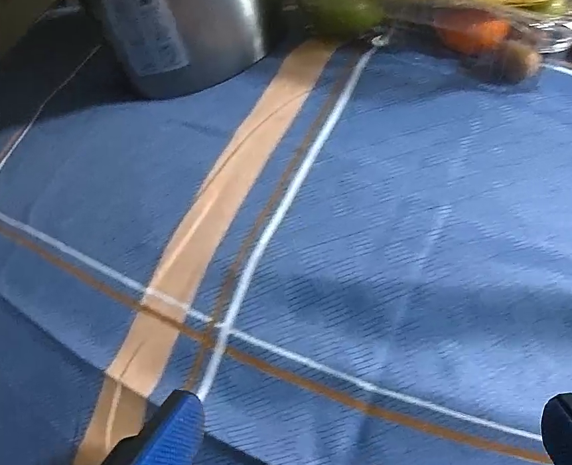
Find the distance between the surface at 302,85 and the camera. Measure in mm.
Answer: About 221 mm
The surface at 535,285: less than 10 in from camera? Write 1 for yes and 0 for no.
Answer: 1
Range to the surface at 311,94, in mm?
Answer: About 215 mm
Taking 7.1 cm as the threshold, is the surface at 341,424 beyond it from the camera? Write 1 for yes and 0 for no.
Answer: 1
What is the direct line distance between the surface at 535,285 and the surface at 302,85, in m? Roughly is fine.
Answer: About 0.16 m
